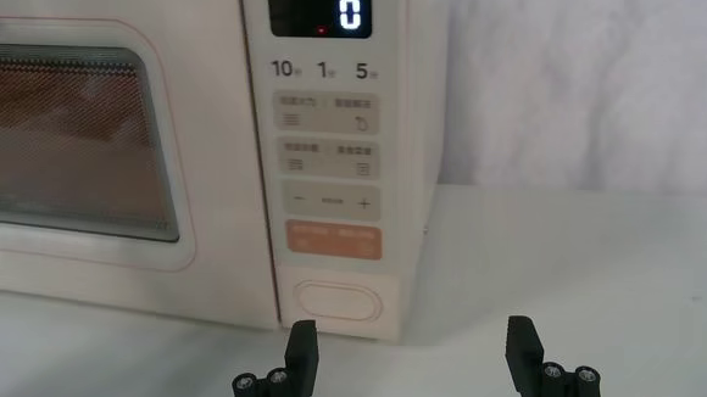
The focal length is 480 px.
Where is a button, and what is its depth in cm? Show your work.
Position in the image: (337, 301)
Edge pixels: (298, 296), (381, 306)
Apparent size = √((381 - 298)² + (306 - 296)²) = 84 px
Real size ≈ 5.4 cm
Depth = focal length · real size / apparent size = 480 · 5.4 / 84 = 30.9 cm
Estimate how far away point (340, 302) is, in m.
0.306
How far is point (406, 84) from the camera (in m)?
0.247
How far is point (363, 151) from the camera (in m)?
0.261
